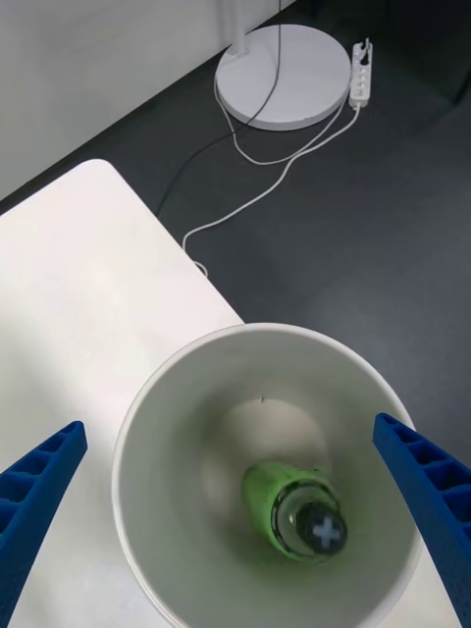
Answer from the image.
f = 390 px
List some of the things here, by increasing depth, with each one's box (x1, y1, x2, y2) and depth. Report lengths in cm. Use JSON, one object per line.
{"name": "white bucket", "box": [112, 324, 420, 628], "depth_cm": 46.7}
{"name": "white round lamp base", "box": [216, 25, 350, 131], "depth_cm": 160.9}
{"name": "white power strip", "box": [348, 38, 373, 108], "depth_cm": 162.5}

